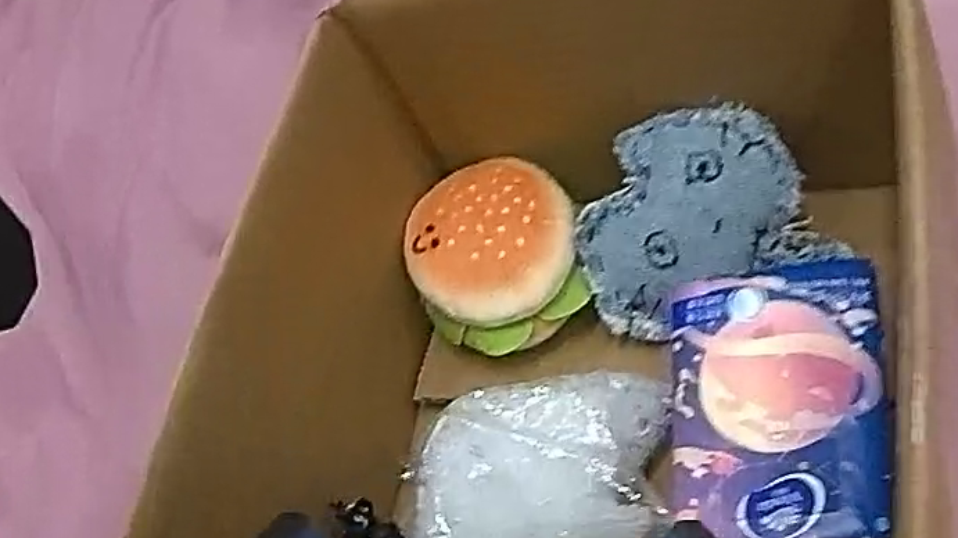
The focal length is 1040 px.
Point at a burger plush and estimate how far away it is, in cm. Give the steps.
Pixel: (492, 251)
Edges: (421, 296), (574, 219)
Size in the image = sqrt((574 - 421)^2 + (296 - 219)^2) = 171 px
Physical size: about 4.7 cm
Distance = focal length * physical size / size in the image = 1040 * 4.7 / 171 = 28.6 cm
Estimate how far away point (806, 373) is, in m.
0.234
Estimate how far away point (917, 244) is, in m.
0.172
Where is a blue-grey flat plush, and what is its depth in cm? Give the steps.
Pixel: (686, 214)
Edges: (579, 269), (795, 157)
Size in the image = sqrt((795 - 579)^2 + (269 - 157)^2) = 243 px
Physical size: about 6.6 cm
Distance = focal length * physical size / size in the image = 1040 * 6.6 / 243 = 28.2 cm
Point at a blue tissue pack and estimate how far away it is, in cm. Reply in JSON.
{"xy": [782, 422], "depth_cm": 23.1}
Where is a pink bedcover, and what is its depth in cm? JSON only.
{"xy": [13, 124], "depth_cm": 43.4}
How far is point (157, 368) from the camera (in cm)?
34.3
